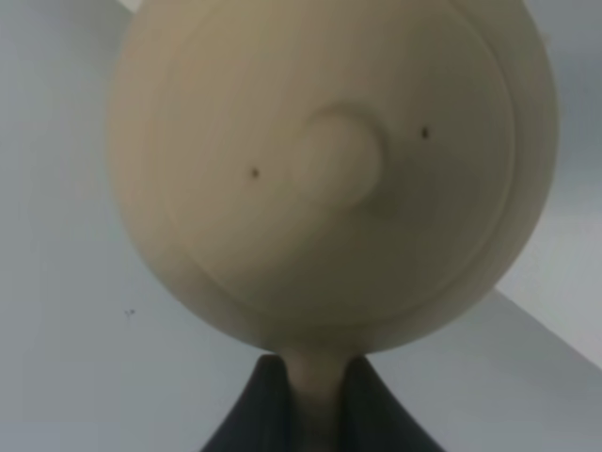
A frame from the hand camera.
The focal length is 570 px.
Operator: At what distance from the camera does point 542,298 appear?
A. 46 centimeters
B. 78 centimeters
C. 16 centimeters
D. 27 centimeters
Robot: D. 27 centimeters
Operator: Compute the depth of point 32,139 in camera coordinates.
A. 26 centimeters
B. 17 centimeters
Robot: A. 26 centimeters
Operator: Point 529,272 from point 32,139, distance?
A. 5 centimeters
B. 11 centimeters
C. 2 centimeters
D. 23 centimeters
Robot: D. 23 centimeters
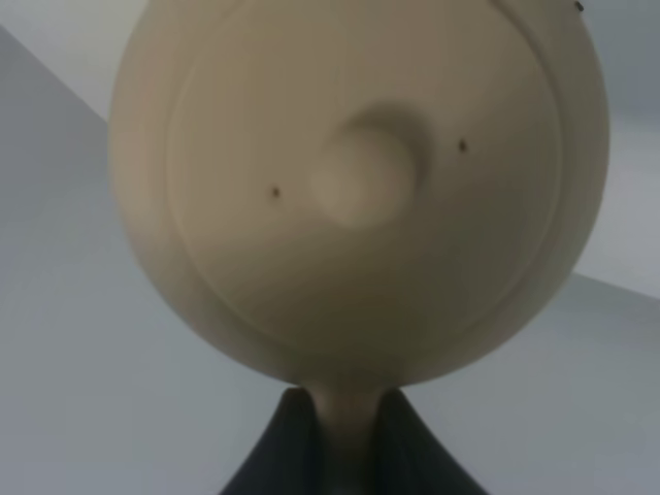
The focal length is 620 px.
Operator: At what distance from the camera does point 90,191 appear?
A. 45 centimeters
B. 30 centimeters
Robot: A. 45 centimeters
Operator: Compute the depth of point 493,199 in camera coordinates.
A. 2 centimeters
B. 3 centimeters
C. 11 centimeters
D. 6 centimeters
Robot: C. 11 centimeters
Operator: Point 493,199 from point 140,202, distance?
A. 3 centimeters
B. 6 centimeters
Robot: B. 6 centimeters
